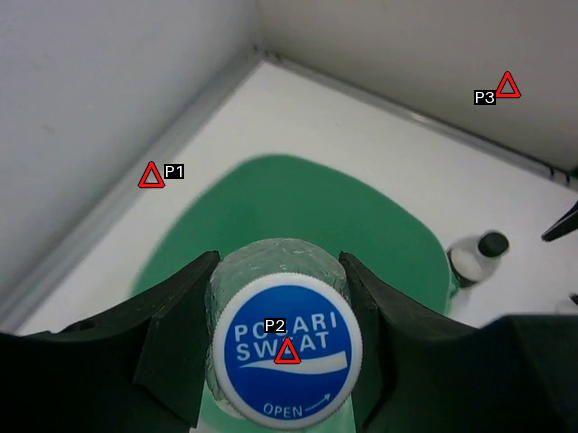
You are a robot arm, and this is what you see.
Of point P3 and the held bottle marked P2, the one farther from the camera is point P3.
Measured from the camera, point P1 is 24.5in away.
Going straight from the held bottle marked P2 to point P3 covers 29.2in.
